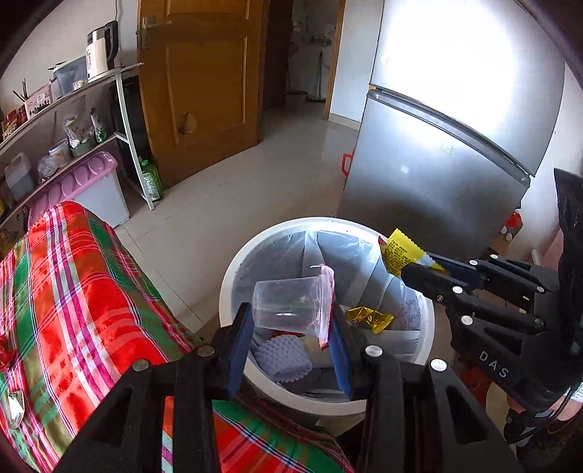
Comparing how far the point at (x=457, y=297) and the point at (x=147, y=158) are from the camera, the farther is the point at (x=147, y=158).
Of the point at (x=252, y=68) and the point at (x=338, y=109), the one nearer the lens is the point at (x=252, y=68).
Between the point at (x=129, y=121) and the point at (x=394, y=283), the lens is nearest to the point at (x=394, y=283).
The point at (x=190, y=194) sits 107.4 cm from the camera.
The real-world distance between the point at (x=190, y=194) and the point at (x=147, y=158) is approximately 32.3 cm.
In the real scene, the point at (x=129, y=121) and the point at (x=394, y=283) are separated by 126.8 cm, point to point.
